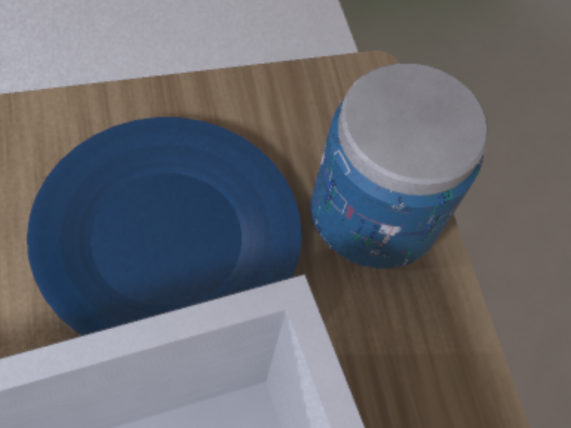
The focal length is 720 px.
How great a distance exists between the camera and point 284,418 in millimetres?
399

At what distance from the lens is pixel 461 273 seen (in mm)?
480

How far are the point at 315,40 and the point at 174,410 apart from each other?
0.308 metres

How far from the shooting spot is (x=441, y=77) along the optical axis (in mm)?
420

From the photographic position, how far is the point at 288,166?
50.7 centimetres

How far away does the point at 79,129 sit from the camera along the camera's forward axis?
0.505 meters

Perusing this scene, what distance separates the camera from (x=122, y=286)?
1.462ft

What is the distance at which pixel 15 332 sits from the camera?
428 millimetres

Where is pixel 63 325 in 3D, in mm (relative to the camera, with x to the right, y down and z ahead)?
(-137, 68, 433)

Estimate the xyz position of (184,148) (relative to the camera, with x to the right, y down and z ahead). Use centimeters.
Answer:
(-6.9, -4.4, 49.3)

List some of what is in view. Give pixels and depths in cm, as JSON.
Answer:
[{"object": "jar", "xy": [396, 163], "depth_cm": 38.8}, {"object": "plate", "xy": [159, 222], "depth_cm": 47.1}]

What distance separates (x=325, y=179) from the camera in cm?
43.6
